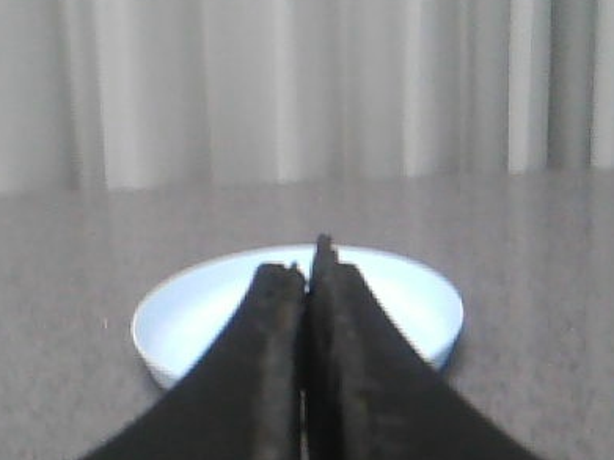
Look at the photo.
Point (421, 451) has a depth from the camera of 7.2 cm.
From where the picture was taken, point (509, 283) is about 51.4 cm away.
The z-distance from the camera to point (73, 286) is 54.2 cm.
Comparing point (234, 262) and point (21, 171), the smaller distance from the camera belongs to point (234, 262).
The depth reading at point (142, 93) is 75.3 cm.
